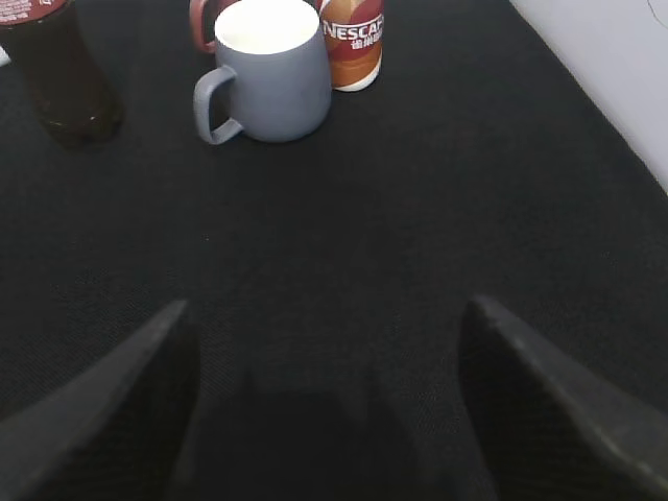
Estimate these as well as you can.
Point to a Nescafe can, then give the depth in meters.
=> <352, 43>, 0.364 m
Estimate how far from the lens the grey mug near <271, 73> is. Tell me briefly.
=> Roughly 0.320 m.
